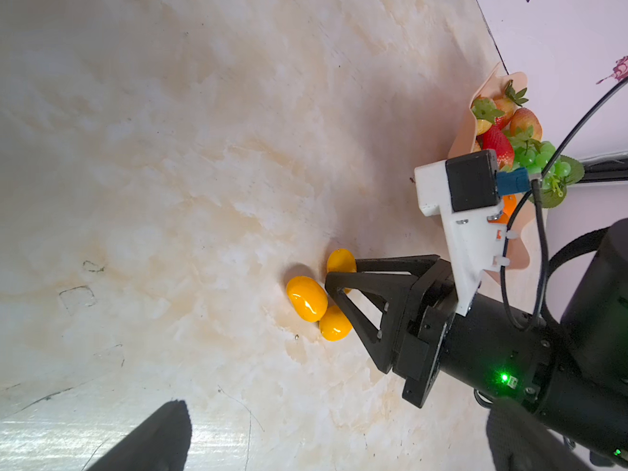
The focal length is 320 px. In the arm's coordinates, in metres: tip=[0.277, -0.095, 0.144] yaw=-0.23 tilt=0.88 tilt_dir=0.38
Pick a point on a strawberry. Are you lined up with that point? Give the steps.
Strawberry: pixel (490, 137)
Spot straight below the gripper: (179, 330)
Offset right in the image ≈ 0.335 m
Offset up in the image ≈ 0.164 m
Image right, in the arm's axes = (cos(yaw), sin(yaw)) = (cos(-0.23), sin(-0.23)) = (0.974, -0.228)
Image up, in the arm's axes = (-sin(yaw), cos(yaw)) = (0.228, 0.974)
Move = offset right * image right + offset up * image up = 0.335 * (0.974, -0.228) + 0.164 * (0.228, 0.974) = (0.364, 0.083) m
New position = tip + move = (0.277, -0.095) + (0.364, 0.083) = (0.641, -0.012) m
Distance to move = sqrt(0.364^2 + 0.083^2) = 0.373 m
Lined up (within 0.02 m)? 0.373 >= 0.02, so no
